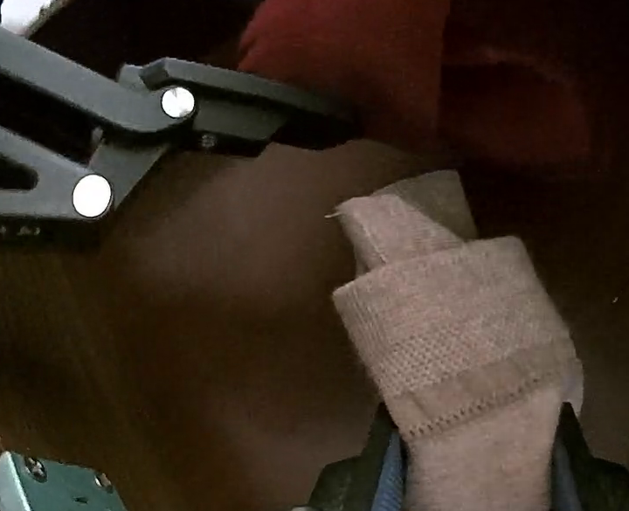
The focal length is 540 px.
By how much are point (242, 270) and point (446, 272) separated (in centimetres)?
9.6

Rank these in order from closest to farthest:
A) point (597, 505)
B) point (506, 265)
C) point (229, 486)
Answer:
1. point (597, 505)
2. point (506, 265)
3. point (229, 486)

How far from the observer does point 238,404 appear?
165mm

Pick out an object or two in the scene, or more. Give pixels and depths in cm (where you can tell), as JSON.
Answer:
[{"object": "red roll", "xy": [360, 46]}, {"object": "beige roll", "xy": [456, 326], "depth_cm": 9.7}]

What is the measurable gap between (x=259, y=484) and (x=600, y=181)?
143mm

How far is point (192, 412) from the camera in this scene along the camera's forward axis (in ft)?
0.555

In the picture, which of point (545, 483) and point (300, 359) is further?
point (300, 359)

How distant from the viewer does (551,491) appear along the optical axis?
3.50 inches

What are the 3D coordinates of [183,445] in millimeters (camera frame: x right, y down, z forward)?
(-46, 60, 166)

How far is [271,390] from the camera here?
162 millimetres

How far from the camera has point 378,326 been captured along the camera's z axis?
101 millimetres

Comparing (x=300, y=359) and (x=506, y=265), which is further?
(x=300, y=359)

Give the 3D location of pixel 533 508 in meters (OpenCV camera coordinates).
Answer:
(0.041, 0.051, 0.092)

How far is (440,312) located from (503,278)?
0.049ft

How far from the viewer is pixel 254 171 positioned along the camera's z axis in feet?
0.638

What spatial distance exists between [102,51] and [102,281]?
0.093 meters

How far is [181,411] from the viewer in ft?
0.560

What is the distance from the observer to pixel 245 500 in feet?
0.501
